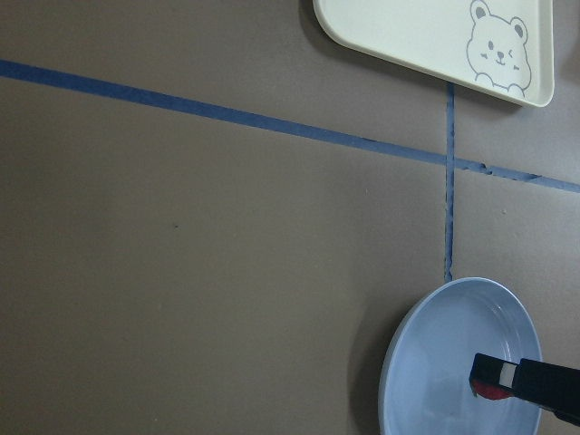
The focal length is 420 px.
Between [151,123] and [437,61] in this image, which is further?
[437,61]

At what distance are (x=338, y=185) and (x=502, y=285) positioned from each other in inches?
7.28

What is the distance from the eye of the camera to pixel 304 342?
1.047 feet

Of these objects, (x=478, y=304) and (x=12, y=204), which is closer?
(x=12, y=204)

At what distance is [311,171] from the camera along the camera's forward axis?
33.0 centimetres

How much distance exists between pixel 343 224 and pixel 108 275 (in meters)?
0.18

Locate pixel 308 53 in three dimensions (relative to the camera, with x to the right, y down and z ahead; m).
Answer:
(0.014, -0.132, 0.334)

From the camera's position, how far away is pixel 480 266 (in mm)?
414

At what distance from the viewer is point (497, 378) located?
32.8 cm

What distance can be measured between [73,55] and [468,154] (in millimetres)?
346

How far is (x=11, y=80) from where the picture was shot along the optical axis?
241 mm

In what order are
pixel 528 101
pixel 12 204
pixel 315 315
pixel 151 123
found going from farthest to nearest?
pixel 528 101
pixel 315 315
pixel 151 123
pixel 12 204

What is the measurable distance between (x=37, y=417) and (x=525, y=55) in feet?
1.79

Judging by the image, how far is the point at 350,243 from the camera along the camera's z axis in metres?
0.34

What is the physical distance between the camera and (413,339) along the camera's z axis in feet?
1.18

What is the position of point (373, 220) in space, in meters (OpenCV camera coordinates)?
(0.070, 0.001, 0.356)

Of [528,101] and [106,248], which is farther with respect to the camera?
[528,101]

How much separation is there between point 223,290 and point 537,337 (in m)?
0.31

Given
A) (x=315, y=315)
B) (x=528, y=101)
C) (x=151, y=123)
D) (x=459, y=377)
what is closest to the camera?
(x=151, y=123)

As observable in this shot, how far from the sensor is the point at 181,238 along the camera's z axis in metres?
0.28

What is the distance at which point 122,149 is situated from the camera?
266 millimetres

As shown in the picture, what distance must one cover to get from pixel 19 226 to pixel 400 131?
0.30m

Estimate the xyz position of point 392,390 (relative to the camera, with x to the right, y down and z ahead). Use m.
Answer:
(0.083, 0.137, 0.340)
